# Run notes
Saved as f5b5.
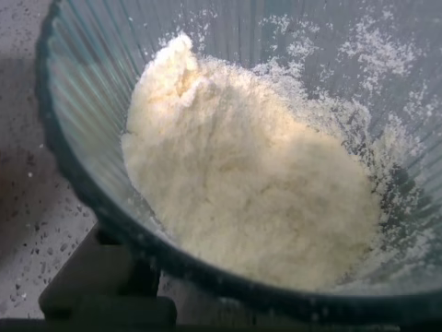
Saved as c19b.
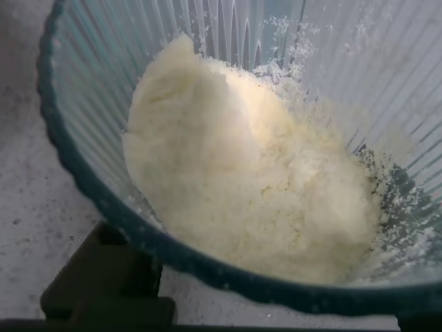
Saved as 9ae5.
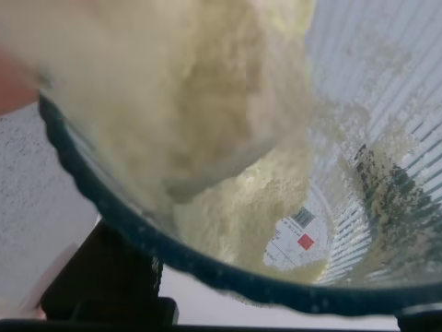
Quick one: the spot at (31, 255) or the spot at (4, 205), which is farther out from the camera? the spot at (31, 255)
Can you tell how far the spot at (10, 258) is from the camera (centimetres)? 36 centimetres
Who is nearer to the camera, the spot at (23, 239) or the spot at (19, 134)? the spot at (19, 134)
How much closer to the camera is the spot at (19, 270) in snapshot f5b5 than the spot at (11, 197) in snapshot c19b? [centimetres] 4 centimetres
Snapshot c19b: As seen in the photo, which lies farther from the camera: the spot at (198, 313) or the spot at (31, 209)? the spot at (198, 313)
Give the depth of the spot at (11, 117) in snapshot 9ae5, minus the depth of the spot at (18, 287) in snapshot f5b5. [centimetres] 8 centimetres
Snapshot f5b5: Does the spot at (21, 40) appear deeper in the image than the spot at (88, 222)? yes
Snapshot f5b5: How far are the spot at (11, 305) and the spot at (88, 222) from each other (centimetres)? 4 centimetres
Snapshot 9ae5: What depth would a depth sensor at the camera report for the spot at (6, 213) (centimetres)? 28 centimetres
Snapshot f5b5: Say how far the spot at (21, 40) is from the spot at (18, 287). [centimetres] 15 centimetres
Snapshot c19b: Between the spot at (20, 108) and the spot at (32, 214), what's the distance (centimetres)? 6 centimetres
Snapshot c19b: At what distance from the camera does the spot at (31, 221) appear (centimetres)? 17 centimetres
